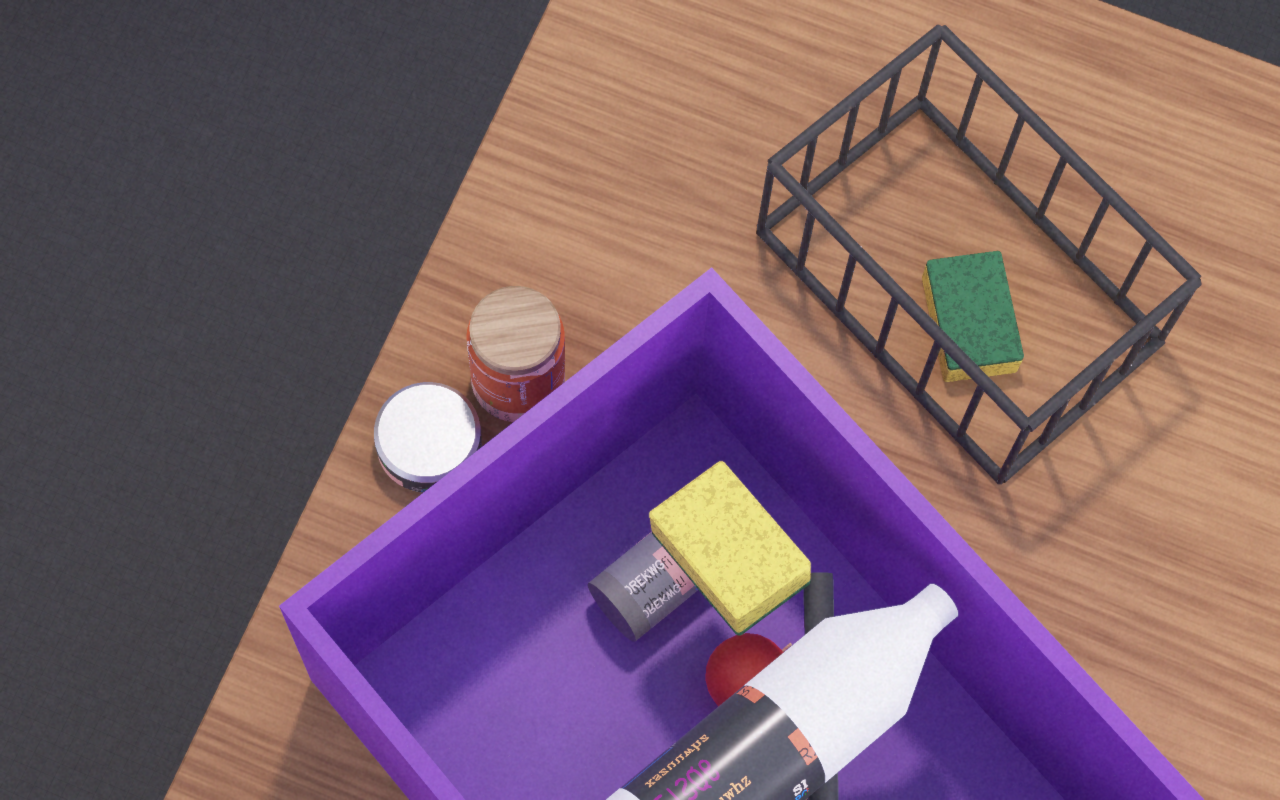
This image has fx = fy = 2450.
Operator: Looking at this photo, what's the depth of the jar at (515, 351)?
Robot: 1.89 meters
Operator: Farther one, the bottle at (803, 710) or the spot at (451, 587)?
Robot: the spot at (451, 587)
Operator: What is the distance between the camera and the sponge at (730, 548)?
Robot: 1.76 meters
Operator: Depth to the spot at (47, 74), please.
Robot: 3.08 meters
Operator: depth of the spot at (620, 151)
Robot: 2.08 meters
